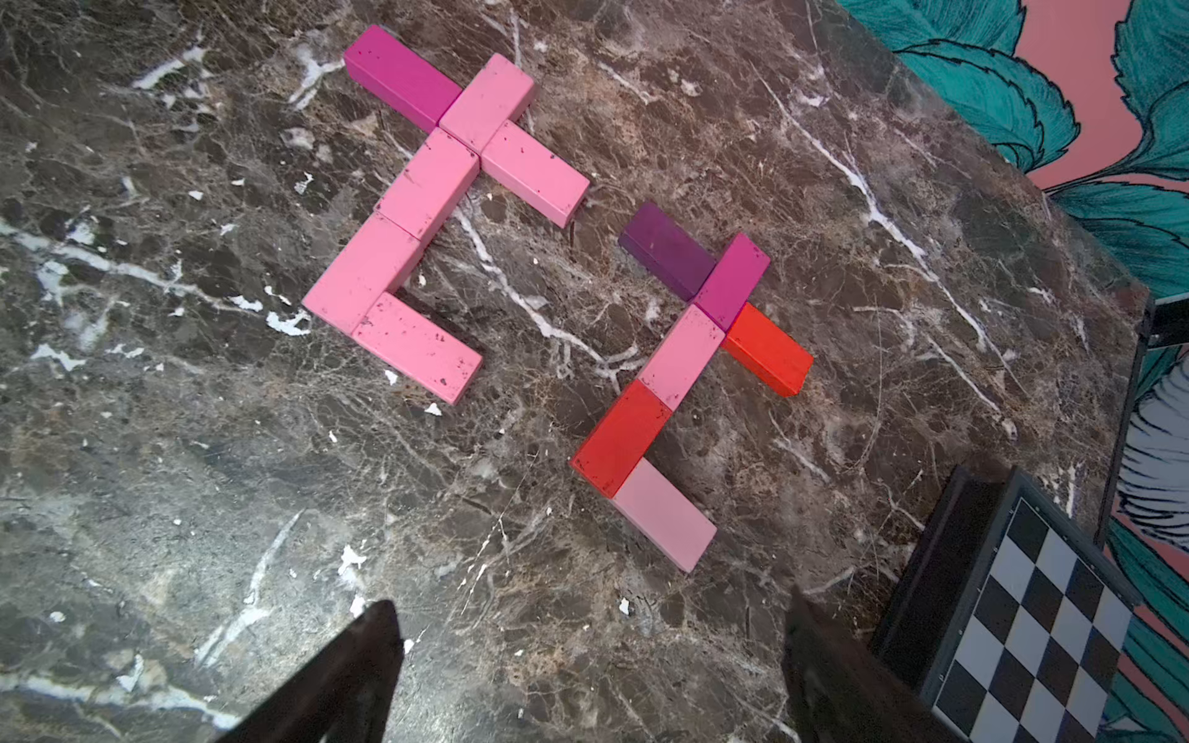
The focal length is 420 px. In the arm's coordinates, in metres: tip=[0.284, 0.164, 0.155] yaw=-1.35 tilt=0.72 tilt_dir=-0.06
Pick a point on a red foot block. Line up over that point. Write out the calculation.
Red foot block: at (613, 450)
Going straight down, the gripper lands at: (531, 539)
Offset right in the picture ~ 0.043 m
Offset up in the picture ~ 0.046 m
Picture right, in the arm's axes = (cos(yaw), sin(yaw)) = (cos(-1.35), sin(-1.35)) = (0.219, -0.976)
Picture up, in the arm's axes = (-sin(yaw), cos(yaw)) = (0.976, 0.219)
Move = offset right * picture right + offset up * picture up = 0.043 * (0.219, -0.976) + 0.046 * (0.976, 0.219) = (0.054, -0.032) m
Goal = tip + move = (0.284, 0.164) + (0.054, -0.032) = (0.338, 0.132) m
Distance to move = sqrt(0.054**2 + (-0.032)**2) = 0.063 m
Already lined up (within 0.02 m)? 0.063 >= 0.02, so no
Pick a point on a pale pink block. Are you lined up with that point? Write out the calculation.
Pale pink block: at (427, 354)
Going straight down, the gripper lands at: (531, 539)
Offset right in the picture ~ -0.060 m
Offset up in the picture ~ 0.090 m
Picture right, in the arm's axes = (cos(yaw), sin(yaw)) = (cos(-1.35), sin(-1.35)) = (0.219, -0.976)
Picture up, in the arm's axes = (-sin(yaw), cos(yaw)) = (0.976, 0.219)
Move = offset right * picture right + offset up * picture up = -0.060 * (0.219, -0.976) + 0.090 * (0.976, 0.219) = (0.075, 0.078) m
Goal = tip + move = (0.284, 0.164) + (0.075, 0.078) = (0.359, 0.242) m
Distance to move = sqrt(0.075**2 + 0.078**2) = 0.108 m
Lined up (within 0.02 m)? 0.108 >= 0.02, so no
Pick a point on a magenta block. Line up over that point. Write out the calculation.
Magenta block: at (386, 68)
Going straight down, the gripper lands at: (531, 539)
Offset right in the picture ~ -0.095 m
Offset up in the picture ~ 0.245 m
Picture right, in the arm's axes = (cos(yaw), sin(yaw)) = (cos(-1.35), sin(-1.35)) = (0.219, -0.976)
Picture up, in the arm's axes = (-sin(yaw), cos(yaw)) = (0.976, 0.219)
Move = offset right * picture right + offset up * picture up = -0.095 * (0.219, -0.976) + 0.245 * (0.976, 0.219) = (0.218, 0.146) m
Goal = tip + move = (0.284, 0.164) + (0.218, 0.146) = (0.502, 0.310) m
Distance to move = sqrt(0.218**2 + 0.146**2) = 0.262 m
Already lined up (within 0.02 m)? 0.262 >= 0.02, so no
